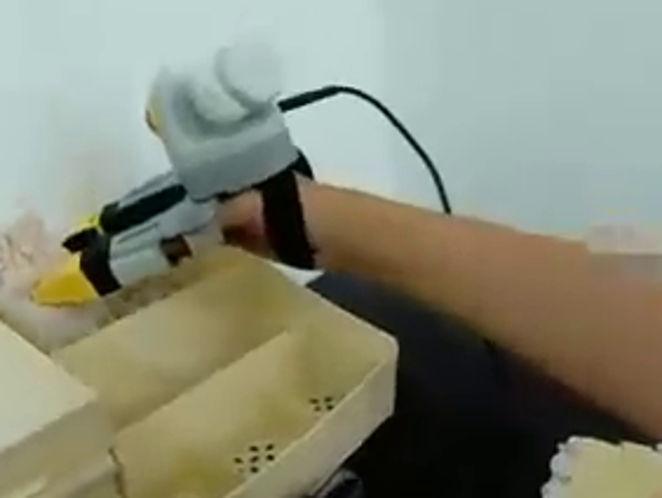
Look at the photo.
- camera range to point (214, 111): 21 cm
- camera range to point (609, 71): 52 cm
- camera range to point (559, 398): 36 cm
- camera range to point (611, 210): 58 cm
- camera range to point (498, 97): 62 cm
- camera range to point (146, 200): 29 cm
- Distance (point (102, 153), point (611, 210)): 59 cm
